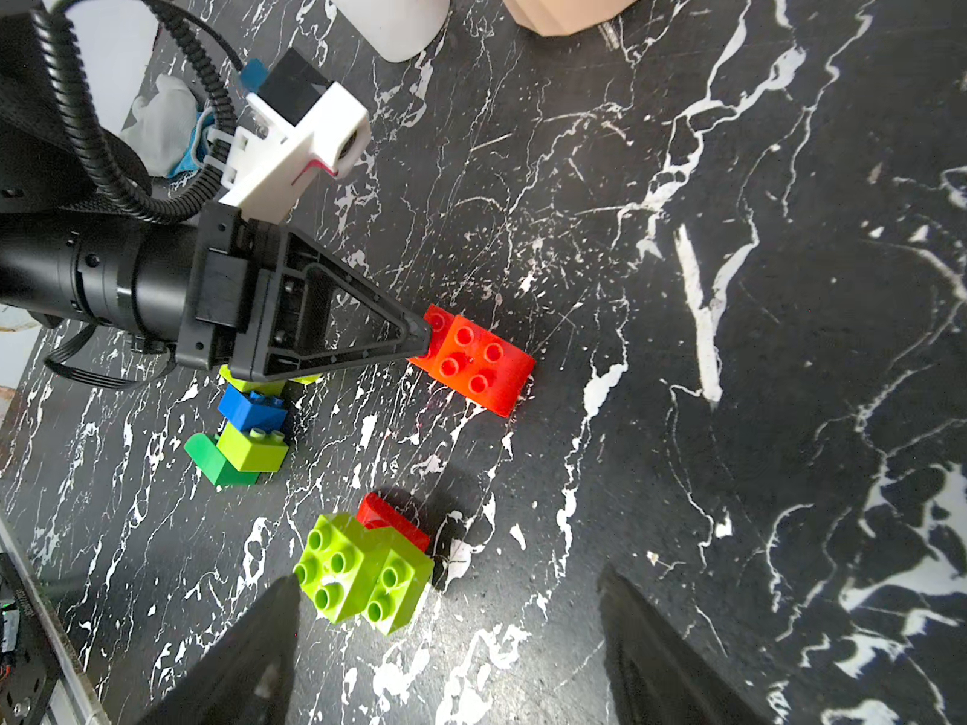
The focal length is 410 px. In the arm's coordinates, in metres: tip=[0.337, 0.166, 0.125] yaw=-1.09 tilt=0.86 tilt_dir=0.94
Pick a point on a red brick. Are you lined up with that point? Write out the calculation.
Red brick: pixel (393, 520)
Going straight down, the gripper lands at: (563, 548)
Gap right in the image ≈ -0.089 m
Gap up in the image ≈ 0.009 m
Image right, in the arm's axes = (cos(yaw), sin(yaw)) = (cos(-1.09), sin(-1.09)) = (0.462, -0.887)
Image up, in the arm's axes = (-sin(yaw), cos(yaw)) = (0.887, 0.462)
Move = gap right * image right + gap up * image up = -0.089 * (0.462, -0.887) + 0.009 * (0.887, 0.462) = (-0.033, 0.083) m
New position = tip + move = (0.337, 0.166) + (-0.033, 0.083) = (0.304, 0.249) m
Length of the move = sqrt((-0.033)^2 + 0.083^2) = 0.089 m
Lined up (within 0.02 m)? 0.089 >= 0.02, so no
